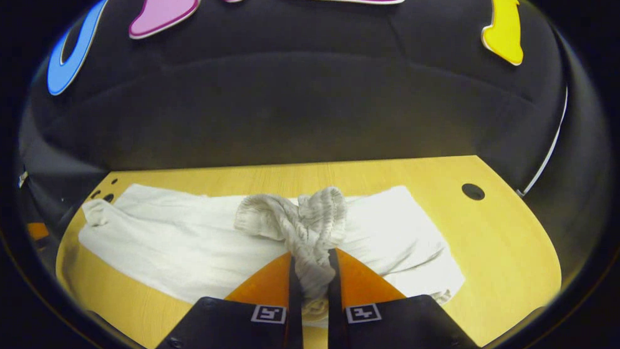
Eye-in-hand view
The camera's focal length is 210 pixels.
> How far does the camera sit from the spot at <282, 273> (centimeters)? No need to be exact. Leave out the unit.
11
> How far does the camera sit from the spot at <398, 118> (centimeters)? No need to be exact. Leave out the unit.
30
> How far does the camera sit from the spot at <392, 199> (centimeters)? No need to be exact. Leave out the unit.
25
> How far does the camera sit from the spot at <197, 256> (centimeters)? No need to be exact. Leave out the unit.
21
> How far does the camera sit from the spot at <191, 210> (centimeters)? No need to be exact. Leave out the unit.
28
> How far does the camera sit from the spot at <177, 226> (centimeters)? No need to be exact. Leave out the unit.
24
